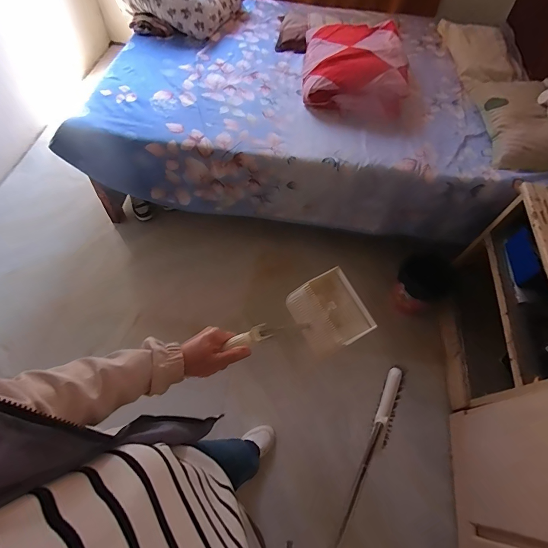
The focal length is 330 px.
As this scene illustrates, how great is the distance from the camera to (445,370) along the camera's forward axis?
1.588 m

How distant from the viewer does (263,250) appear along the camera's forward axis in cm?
184.0

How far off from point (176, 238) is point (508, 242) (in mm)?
1600

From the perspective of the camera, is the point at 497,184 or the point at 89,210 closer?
the point at 497,184

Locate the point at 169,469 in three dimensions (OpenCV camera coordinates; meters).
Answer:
(-0.101, 0.189, 0.318)

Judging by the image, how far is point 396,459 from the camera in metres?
1.950

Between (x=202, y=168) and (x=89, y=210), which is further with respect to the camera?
(x=89, y=210)

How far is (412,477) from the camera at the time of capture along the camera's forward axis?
1837 millimetres

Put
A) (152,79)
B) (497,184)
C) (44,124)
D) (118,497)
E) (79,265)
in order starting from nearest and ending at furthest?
(118,497), (497,184), (152,79), (79,265), (44,124)

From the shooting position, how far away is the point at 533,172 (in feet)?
4.456

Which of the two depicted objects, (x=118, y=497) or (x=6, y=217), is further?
(x=6, y=217)

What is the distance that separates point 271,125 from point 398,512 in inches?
82.32

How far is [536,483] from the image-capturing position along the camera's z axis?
945mm

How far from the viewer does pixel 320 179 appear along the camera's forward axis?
144.6cm

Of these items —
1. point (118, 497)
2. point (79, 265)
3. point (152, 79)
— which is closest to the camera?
point (118, 497)

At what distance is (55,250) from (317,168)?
5.271 feet

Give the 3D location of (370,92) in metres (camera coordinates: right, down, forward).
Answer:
(0.436, -0.818, 1.484)

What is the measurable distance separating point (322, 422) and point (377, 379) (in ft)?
1.008

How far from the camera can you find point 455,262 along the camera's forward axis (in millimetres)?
1561

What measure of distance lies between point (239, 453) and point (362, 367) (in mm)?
759

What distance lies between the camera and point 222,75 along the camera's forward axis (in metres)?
1.634

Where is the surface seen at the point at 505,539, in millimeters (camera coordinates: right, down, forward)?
(682, 781, 970)

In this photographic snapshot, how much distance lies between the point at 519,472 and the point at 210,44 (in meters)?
2.308
